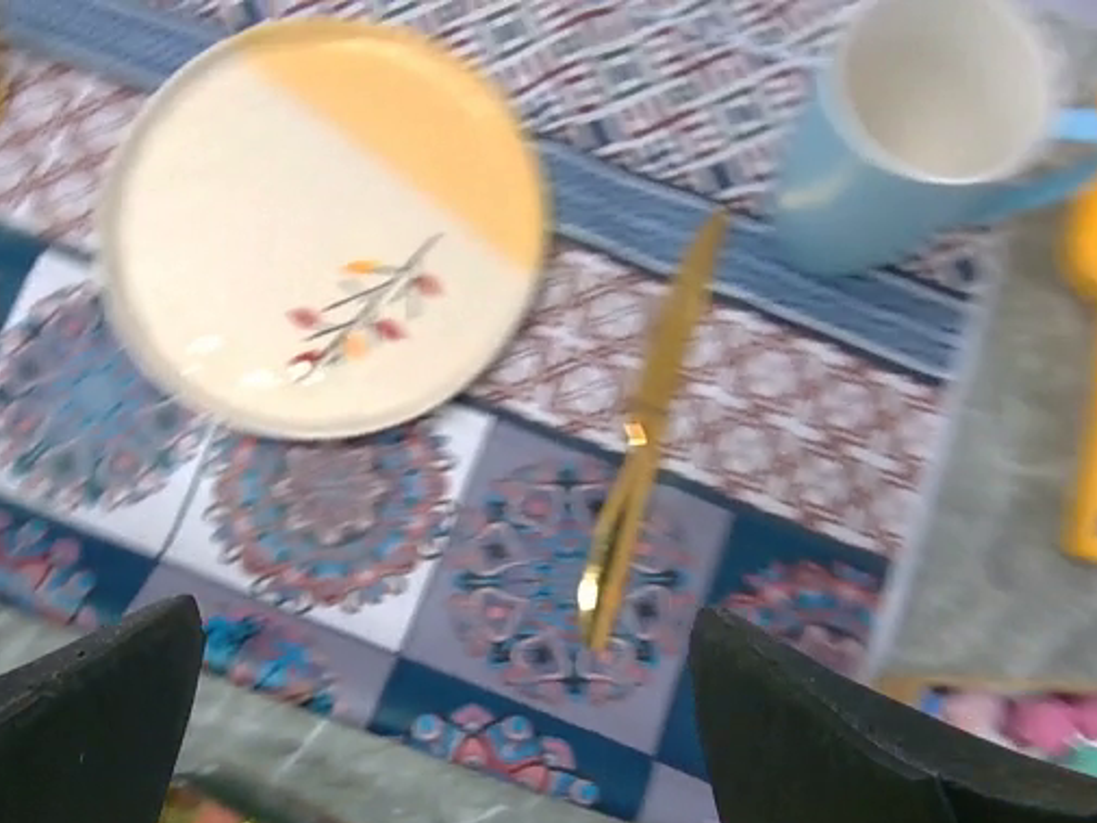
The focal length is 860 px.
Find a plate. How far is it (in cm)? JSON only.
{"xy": [324, 207], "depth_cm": 40.3}
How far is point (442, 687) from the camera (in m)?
0.364
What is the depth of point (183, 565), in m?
0.381
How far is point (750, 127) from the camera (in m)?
0.413
